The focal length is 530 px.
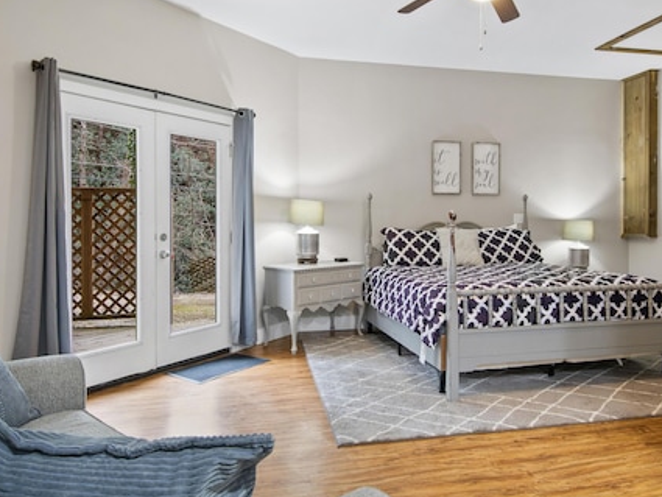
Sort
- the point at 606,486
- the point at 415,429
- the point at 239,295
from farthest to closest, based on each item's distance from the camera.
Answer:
the point at 239,295 → the point at 415,429 → the point at 606,486

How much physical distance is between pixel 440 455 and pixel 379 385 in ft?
3.53

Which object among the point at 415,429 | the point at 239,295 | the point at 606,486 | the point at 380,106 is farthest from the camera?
the point at 380,106

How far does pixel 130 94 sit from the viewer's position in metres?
3.79

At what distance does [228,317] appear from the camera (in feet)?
15.3

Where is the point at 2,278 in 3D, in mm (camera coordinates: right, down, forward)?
(-1857, 160, 3197)

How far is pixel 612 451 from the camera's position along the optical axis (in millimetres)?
2583

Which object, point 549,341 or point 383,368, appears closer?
point 549,341

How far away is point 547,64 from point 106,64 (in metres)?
4.19

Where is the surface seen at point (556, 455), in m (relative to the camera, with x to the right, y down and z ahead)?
(1.11, 1.02, 2.57)

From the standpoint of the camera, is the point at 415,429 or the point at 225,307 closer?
the point at 415,429

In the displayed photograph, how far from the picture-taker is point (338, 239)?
5396 mm

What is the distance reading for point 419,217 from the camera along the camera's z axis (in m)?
5.58

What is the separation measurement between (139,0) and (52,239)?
1.83 meters

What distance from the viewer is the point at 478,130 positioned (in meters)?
5.63

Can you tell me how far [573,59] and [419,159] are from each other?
1.86 metres

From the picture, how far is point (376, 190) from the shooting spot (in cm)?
545

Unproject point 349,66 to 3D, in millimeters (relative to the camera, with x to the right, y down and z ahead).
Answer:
(199, -1881, 5338)

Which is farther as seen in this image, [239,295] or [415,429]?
[239,295]

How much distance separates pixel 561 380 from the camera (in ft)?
12.0

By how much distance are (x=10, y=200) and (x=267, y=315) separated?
236 centimetres

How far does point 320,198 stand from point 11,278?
2820mm

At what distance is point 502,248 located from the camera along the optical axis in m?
5.12
